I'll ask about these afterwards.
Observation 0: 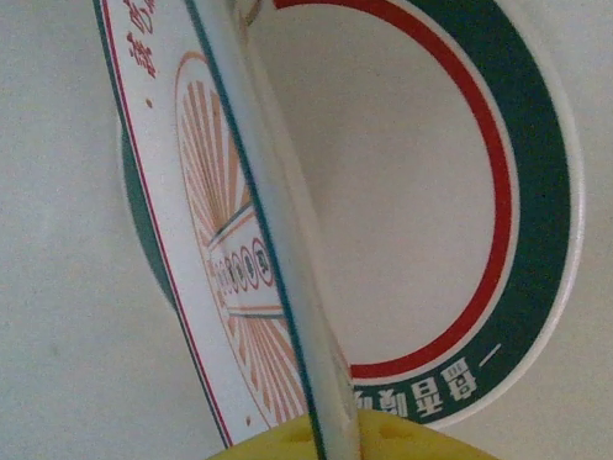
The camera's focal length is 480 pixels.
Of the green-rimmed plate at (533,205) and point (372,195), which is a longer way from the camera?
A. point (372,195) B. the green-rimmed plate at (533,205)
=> A
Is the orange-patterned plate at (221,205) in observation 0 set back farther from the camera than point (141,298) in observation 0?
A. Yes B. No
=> B
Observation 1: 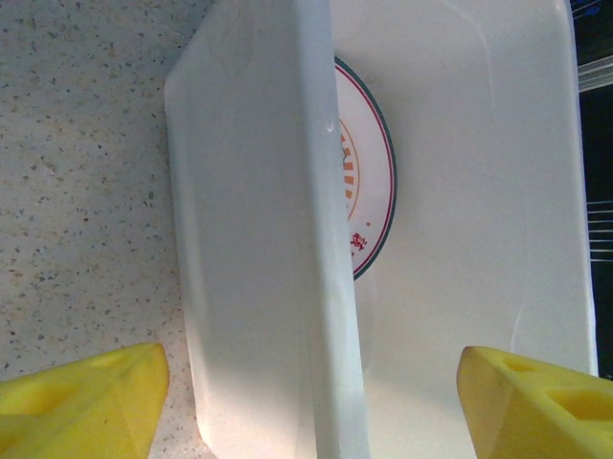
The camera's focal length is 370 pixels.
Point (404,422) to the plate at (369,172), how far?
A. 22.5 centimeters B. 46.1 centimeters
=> A
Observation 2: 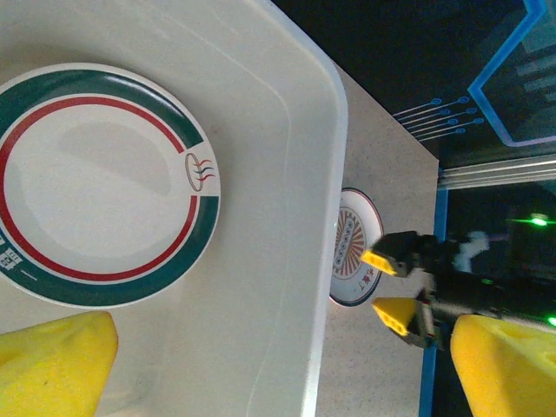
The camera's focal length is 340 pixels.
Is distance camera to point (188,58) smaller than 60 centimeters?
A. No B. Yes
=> B
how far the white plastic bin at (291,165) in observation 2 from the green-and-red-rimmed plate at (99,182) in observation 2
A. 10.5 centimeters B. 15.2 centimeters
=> B
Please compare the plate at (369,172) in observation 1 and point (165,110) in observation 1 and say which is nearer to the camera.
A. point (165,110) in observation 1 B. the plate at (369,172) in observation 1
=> A
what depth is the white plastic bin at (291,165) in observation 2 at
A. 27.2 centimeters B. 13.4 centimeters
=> A
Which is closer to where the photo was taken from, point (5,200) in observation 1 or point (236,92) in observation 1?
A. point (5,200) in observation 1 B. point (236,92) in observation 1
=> B
